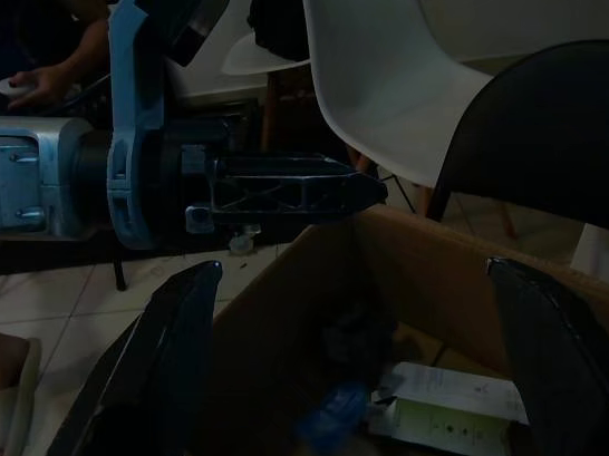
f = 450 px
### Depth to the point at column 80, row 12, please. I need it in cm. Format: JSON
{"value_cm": 96.5}

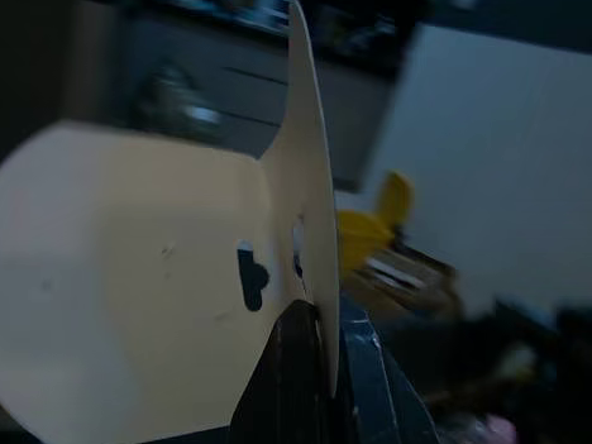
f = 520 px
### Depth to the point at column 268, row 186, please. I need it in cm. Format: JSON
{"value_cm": 14.4}

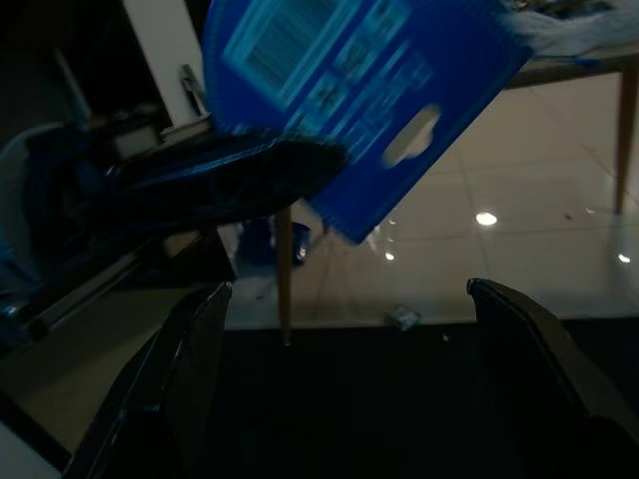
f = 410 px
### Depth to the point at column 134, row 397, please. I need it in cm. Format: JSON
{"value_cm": 6.8}

